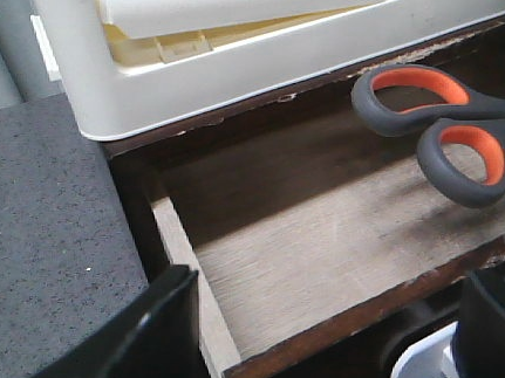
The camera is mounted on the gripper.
To center on the scissors, the arm must translate right.
The axial distance from the jaws to the scissors is 15.2 centimeters.
The lateral move that lines the hand up with the drawer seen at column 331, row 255 is 0.3 centimeters to the right.
Measured along the approach axis, the fingertips are short of the drawer by 16.3 centimeters.
